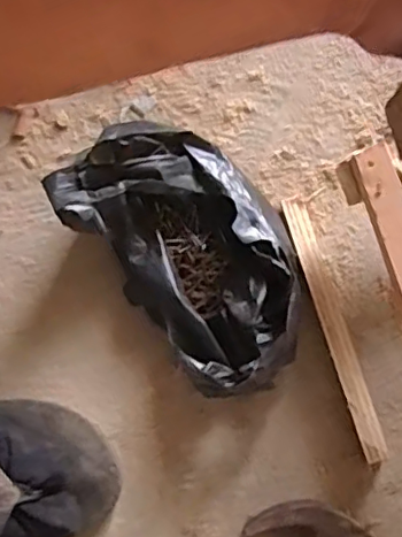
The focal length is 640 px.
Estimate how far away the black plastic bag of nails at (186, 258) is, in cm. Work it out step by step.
Endpoints: (101, 132), (289, 363)
True size ≈ 24.0 cm
Size in the image = √((289 − 101)² + (363 − 132)²) = 298 px
Distance from the camera = focal length × true size / size in the image = 640 × 24.0 / 298 = 51.5 cm
